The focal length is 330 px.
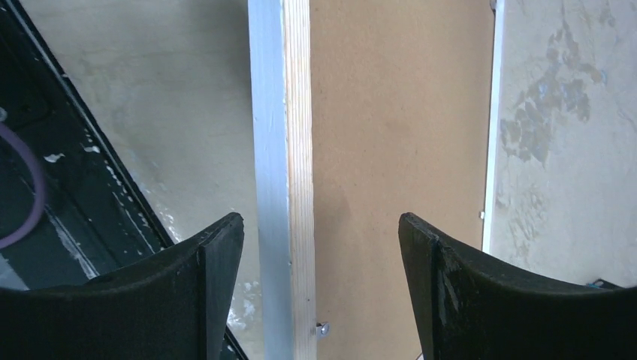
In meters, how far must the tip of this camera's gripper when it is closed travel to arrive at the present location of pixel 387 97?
0.093

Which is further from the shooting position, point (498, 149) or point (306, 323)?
point (498, 149)

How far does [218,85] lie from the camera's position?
0.305 meters

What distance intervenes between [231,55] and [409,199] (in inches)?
8.32

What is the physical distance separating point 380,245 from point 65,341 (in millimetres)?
170

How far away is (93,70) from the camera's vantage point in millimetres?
278

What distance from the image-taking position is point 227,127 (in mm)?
313

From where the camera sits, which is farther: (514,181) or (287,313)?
(514,181)

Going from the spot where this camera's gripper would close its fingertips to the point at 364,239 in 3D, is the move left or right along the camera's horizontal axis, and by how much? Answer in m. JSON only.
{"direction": "right", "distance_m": 0.025}

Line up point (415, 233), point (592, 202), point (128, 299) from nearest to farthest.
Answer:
point (128, 299) → point (415, 233) → point (592, 202)

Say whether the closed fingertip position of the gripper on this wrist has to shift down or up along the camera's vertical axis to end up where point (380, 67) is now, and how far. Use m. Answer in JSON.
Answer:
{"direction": "up", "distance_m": 0.085}

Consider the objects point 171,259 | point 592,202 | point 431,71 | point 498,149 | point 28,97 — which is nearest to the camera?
point 171,259

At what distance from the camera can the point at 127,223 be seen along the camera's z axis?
29.9 centimetres

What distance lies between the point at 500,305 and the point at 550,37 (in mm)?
458

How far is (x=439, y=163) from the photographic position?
26.2cm

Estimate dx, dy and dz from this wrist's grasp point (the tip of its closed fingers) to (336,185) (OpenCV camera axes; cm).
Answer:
(0.7, -1.5, 1.8)

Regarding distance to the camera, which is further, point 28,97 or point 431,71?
point 28,97

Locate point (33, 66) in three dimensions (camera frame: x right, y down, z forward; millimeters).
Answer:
(-238, -98, 263)

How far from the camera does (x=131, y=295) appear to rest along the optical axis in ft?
0.208

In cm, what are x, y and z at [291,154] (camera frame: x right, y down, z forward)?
(-1.3, -1.2, 12.4)

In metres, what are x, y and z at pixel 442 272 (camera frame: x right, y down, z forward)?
(0.035, 0.026, 0.096)

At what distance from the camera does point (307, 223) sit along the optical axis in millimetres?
135

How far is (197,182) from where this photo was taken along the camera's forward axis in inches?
12.33

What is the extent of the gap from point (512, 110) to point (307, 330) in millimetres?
380

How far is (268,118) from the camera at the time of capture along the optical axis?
4.97 inches

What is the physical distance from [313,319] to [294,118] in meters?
0.087

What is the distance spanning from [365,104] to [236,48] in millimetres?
181
